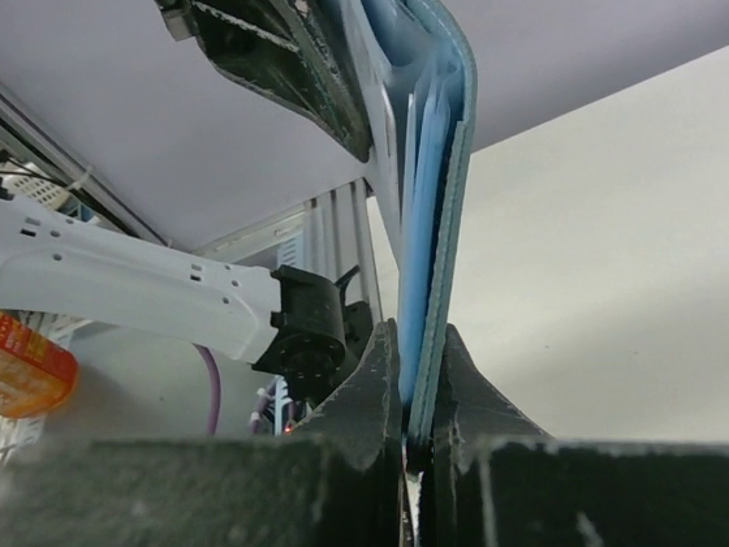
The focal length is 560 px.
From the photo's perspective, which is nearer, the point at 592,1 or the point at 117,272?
the point at 117,272

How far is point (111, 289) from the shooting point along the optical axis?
0.391 m

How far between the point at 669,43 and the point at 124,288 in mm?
650

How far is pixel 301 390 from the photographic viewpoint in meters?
0.483

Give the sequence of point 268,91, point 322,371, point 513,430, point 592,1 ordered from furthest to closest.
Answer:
point 592,1, point 322,371, point 268,91, point 513,430

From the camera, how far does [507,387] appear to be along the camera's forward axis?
48.7 cm

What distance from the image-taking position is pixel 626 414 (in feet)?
1.391

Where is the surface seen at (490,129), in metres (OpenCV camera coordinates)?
(0.165, -0.187, 0.717)

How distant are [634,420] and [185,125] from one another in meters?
0.579

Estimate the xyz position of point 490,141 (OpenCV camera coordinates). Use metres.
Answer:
(0.167, -0.175, 0.730)

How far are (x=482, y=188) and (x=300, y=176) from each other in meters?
0.248

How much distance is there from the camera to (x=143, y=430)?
660 mm

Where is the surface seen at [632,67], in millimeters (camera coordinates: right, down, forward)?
(331, -256, 660)

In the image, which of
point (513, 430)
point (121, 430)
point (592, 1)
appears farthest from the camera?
point (121, 430)

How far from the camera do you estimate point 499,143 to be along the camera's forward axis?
0.681 meters

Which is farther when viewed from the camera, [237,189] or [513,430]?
[237,189]

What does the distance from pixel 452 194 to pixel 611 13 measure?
648 millimetres

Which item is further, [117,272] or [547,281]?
[547,281]

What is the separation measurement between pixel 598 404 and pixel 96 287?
1.245ft

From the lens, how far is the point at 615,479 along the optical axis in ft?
0.102

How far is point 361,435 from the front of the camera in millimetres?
78

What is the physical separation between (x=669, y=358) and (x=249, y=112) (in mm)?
526

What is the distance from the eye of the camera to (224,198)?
2.542ft
